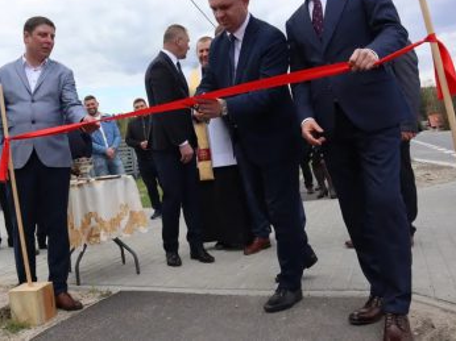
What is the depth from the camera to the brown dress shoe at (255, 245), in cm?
524.2
